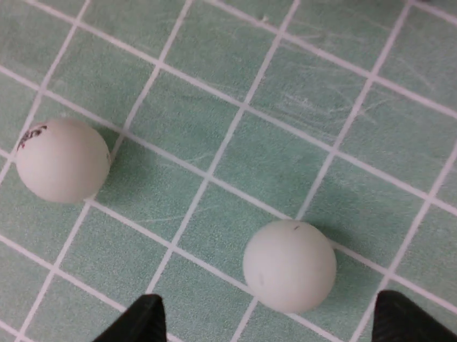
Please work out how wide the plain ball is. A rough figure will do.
4 cm
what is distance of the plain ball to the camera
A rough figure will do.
20 cm
